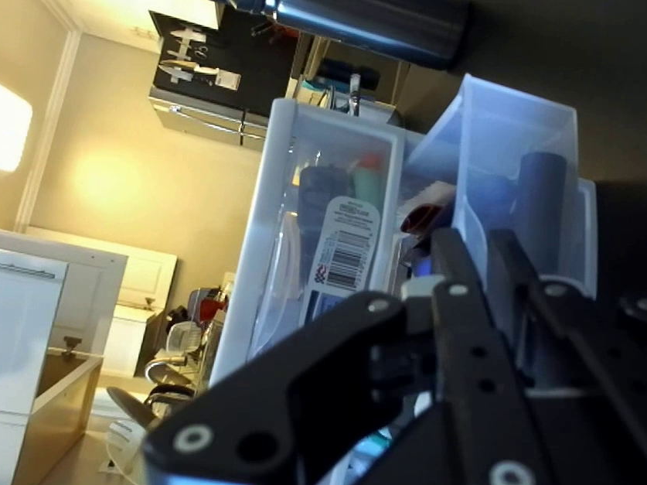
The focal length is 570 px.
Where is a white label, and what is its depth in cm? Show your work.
Location: (351, 225)
Edge pixels: (315, 257), (368, 271)
Size in pixels = √((368 − 315)² + (271 − 257)²) = 55 px
True size ≈ 2.9 cm
Distance from the camera = focal length × true size / size in pixels = 570 × 2.9 / 55 = 30.1 cm
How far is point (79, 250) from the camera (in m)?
2.314
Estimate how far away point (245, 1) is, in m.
0.591
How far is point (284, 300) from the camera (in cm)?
29.5
